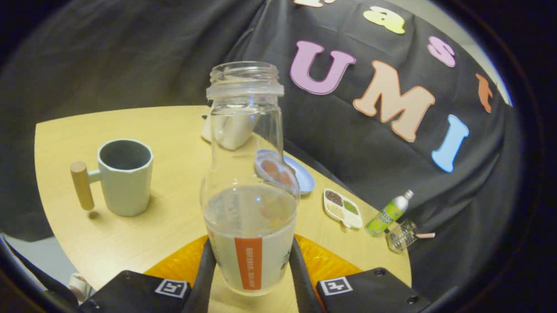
checking depth order, point column 122, row 227 or point column 307, row 87 nearer the camera?
[a] point column 307, row 87
[b] point column 122, row 227

[b]

I want to know how far point column 304, row 154 is from the camera.
[a] 1755 millimeters
[b] 964 millimeters

[b]

From the camera's point of view, which is nearer: point column 282, row 205 or point column 308, row 36?
[a] point column 308, row 36
[b] point column 282, row 205

[b]

How far away does point column 251, row 282 sit from the point where this was shot?
[a] 51 millimeters
[b] 104 millimeters

[b]

How far is it from point column 122, row 227 over to point column 282, row 205?
[a] 137 millimeters
[b] 71 millimeters
[c] 264 millimeters

[c]

How far is point column 311, row 42 from me, looking through this camera?
[a] 781 millimeters
[b] 1314 millimeters

[a]

How far apart are point column 307, row 87 and point column 308, row 36 in real space, point to point?
[a] 353 millimeters
[b] 737 millimeters
[c] 1540 millimeters
[d] 169 millimeters

[a]

